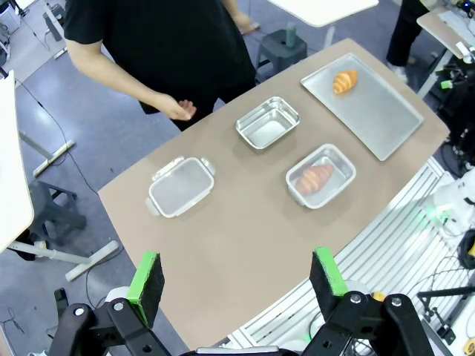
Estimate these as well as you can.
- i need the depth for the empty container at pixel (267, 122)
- 87.1 cm
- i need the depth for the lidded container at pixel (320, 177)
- 78.0 cm
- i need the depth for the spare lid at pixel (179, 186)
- 80.0 cm
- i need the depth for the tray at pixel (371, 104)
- 87.5 cm
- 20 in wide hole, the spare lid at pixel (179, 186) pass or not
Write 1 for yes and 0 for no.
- 1
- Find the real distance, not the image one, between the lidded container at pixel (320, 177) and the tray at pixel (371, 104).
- 37.5 cm
